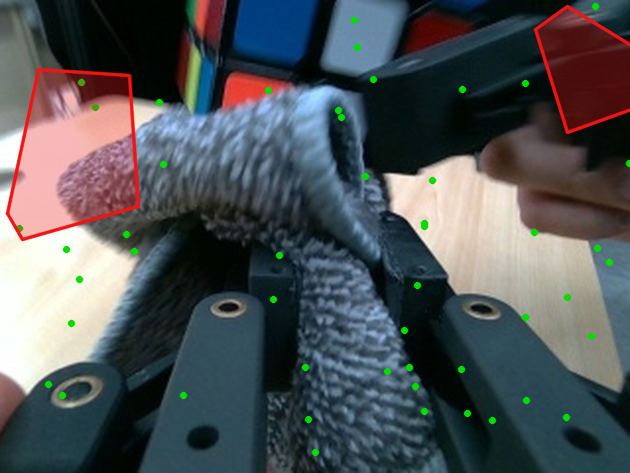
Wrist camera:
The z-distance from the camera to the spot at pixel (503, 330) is 7.1 centimeters.
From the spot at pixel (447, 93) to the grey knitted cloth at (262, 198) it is 5.2 centimeters.
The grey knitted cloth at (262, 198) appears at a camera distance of 8.2 centimeters.
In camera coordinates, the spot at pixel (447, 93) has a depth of 10.1 centimeters.
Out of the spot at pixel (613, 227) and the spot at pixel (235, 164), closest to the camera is the spot at pixel (235, 164).
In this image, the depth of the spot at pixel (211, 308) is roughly 7.3 centimeters.
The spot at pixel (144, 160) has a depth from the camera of 8.9 centimeters.
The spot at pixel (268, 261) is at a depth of 8.3 centimeters.
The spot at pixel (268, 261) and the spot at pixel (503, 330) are 4.2 centimeters apart.
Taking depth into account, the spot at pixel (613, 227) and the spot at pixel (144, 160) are 16.5 centimeters apart.
